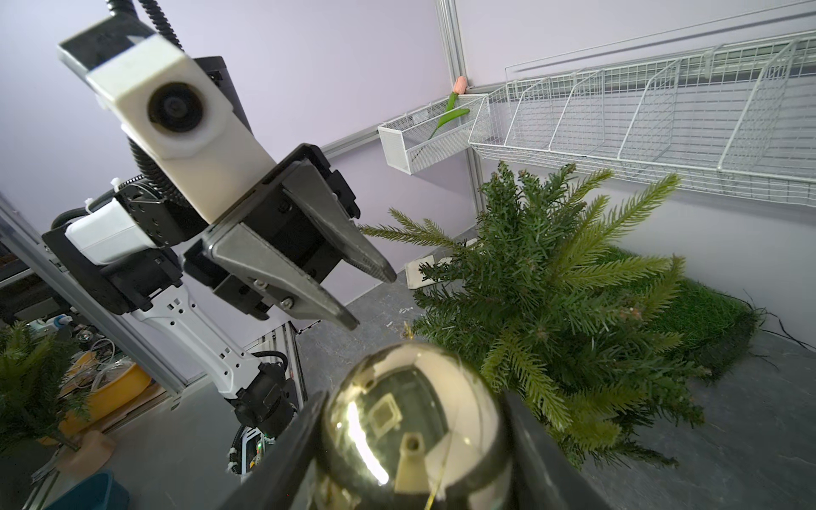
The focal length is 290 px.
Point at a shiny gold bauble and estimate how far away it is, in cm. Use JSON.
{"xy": [412, 427], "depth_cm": 6.7}
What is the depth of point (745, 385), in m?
0.406
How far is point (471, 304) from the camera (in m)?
0.288
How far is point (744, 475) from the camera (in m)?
0.340
